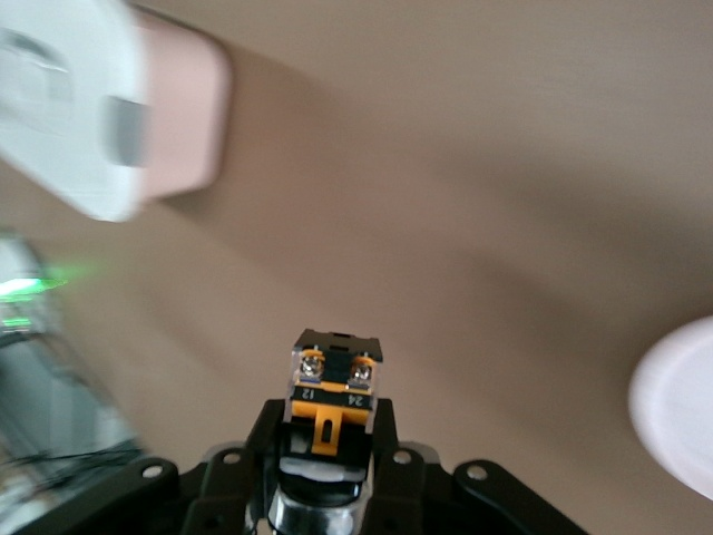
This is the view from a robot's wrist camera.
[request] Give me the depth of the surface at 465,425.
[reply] 50.5 cm.
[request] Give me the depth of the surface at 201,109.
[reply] 51.3 cm.
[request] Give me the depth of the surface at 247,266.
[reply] 61.3 cm.
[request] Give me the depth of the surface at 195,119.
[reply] 51.1 cm.
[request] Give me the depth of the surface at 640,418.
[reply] 39.2 cm.
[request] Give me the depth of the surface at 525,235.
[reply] 41.2 cm.
